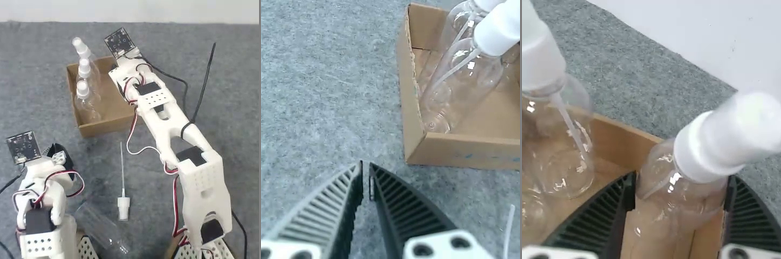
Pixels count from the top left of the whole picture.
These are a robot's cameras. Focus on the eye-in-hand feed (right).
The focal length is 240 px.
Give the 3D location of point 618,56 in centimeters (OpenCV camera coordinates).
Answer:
(-4.2, -9.3, 31.3)

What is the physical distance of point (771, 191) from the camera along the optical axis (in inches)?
9.26

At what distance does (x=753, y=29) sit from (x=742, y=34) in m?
0.012

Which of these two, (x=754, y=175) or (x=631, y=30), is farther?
(x=631, y=30)

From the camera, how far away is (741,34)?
0.239 meters

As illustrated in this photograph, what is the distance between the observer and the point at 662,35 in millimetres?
308

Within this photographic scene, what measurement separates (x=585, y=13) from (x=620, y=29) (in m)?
0.057

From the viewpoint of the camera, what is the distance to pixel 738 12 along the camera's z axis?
0.228 meters

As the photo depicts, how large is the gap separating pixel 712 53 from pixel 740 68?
0.118 ft

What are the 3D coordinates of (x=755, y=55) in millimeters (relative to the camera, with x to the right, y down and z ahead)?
(105, -74, 245)

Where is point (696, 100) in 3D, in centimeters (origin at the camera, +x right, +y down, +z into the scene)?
(5.5, -3.5, 29.3)

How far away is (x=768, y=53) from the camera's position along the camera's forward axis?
0.772 ft

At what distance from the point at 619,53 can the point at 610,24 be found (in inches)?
2.02

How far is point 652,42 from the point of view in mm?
326

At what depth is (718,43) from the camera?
263 millimetres

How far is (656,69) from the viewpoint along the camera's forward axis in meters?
0.309

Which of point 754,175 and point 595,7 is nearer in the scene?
point 754,175

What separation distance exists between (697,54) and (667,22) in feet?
0.171

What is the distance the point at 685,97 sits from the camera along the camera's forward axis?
29.4 centimetres

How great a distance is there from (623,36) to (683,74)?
96 mm
